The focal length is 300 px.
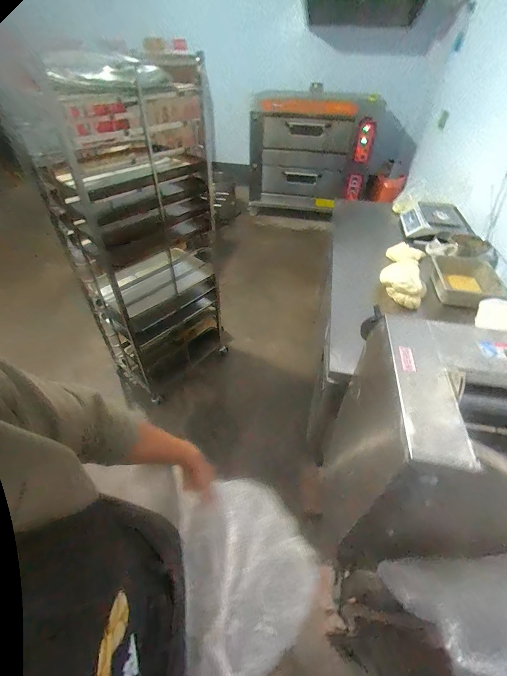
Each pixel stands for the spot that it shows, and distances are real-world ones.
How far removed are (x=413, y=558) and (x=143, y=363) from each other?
1.793 meters

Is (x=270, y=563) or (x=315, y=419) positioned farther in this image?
(x=315, y=419)

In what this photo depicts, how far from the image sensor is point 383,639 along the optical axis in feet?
3.863

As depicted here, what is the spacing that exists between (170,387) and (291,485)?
97.0 centimetres

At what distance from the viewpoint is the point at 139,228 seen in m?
1.453

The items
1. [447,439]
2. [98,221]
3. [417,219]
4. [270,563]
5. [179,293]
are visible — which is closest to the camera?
[447,439]

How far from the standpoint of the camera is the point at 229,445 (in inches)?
69.67

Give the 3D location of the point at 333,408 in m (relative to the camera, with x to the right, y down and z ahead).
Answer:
(0.432, 0.386, 1.642)

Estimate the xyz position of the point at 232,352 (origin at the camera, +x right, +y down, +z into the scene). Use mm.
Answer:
(-147, 104, 2092)

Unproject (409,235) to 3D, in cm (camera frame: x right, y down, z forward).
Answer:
(93.4, -61.4, 181.9)

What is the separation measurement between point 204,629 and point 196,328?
1.531 m

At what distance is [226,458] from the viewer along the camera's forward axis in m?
1.717

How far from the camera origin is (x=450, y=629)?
533 millimetres

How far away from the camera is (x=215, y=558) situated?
2.004 ft

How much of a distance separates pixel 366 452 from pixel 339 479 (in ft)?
0.598

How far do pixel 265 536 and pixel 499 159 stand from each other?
7.456 feet

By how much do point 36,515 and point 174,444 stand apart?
1.112 ft

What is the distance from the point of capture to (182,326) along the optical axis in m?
1.824

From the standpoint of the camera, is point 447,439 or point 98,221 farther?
point 98,221

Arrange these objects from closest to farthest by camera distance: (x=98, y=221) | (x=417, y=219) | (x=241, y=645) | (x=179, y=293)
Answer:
(x=241, y=645), (x=98, y=221), (x=179, y=293), (x=417, y=219)

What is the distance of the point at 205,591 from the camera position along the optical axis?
0.571 metres

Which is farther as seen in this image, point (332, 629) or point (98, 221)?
point (98, 221)

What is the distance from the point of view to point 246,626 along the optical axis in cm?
54.4
